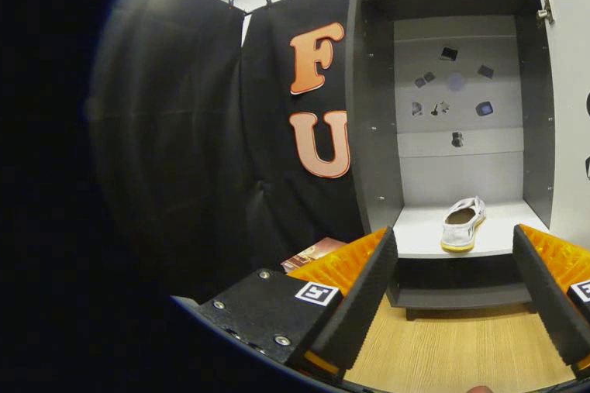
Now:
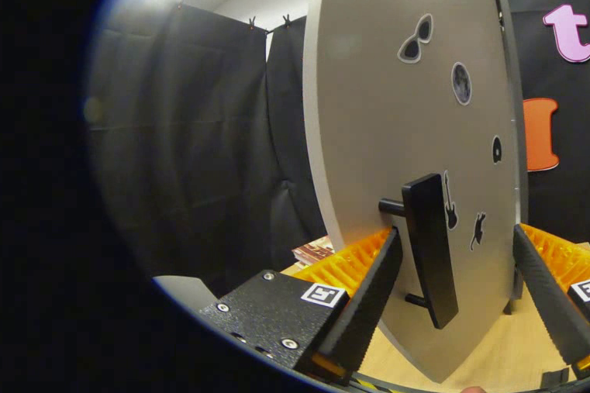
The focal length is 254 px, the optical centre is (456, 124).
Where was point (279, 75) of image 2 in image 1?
[255, 61]
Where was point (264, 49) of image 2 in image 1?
[240, 32]
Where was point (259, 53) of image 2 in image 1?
[235, 36]
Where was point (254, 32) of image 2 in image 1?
[232, 12]
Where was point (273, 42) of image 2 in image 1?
[250, 24]
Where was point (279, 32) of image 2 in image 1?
[259, 14]
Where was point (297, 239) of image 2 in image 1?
[277, 247]
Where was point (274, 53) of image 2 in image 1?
[250, 37]
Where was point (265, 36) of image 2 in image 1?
[243, 17]
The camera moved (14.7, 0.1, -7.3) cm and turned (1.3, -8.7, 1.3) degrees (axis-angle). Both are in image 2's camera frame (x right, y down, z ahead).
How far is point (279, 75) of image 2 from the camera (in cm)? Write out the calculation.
Same point in image 1: (255, 61)
Lens distortion: too large to triangulate
Estimated depth ≈ 116.3 cm
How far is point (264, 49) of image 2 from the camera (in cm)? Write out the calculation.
Same point in image 1: (240, 32)
Lens distortion: too large to triangulate
Estimated depth ≈ 116.7 cm
